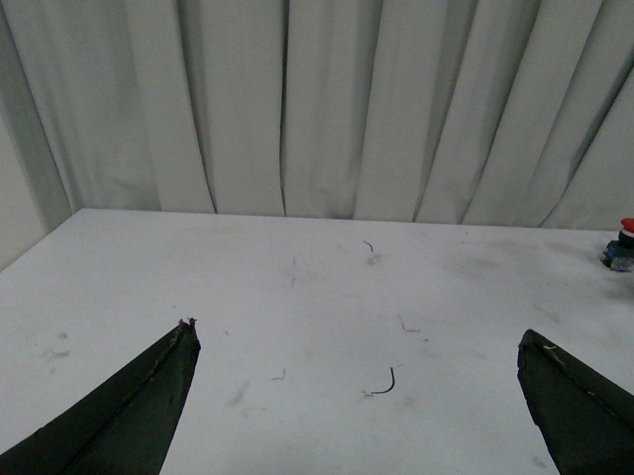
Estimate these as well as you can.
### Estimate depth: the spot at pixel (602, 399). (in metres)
I'd say 0.074 metres.

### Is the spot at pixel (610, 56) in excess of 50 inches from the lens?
Nope.

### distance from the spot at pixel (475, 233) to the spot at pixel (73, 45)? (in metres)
About 0.676 metres apart.

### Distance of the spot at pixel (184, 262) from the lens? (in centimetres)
Somewhere near 57.7 centimetres.

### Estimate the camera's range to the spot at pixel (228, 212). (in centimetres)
70.2 centimetres.

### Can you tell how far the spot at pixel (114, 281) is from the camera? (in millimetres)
That's 537 millimetres.

